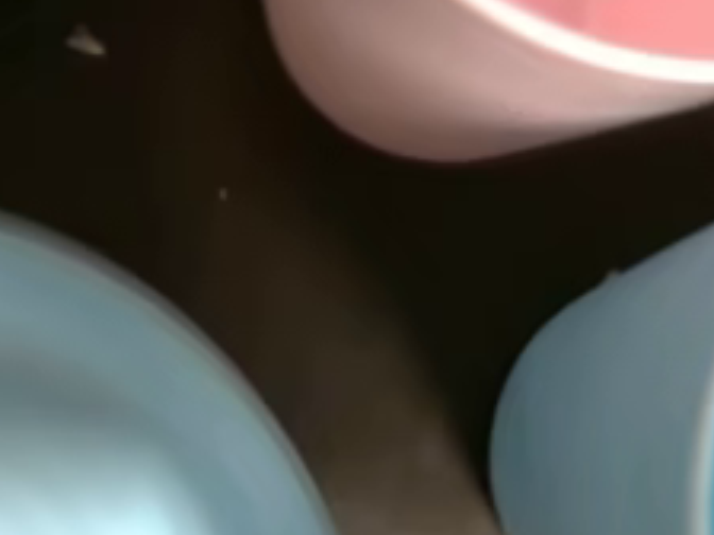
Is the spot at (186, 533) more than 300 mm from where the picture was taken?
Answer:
nope
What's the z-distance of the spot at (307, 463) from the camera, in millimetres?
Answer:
166 mm
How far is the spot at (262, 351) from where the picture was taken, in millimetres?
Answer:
167 mm
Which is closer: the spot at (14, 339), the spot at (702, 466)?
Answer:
the spot at (702, 466)
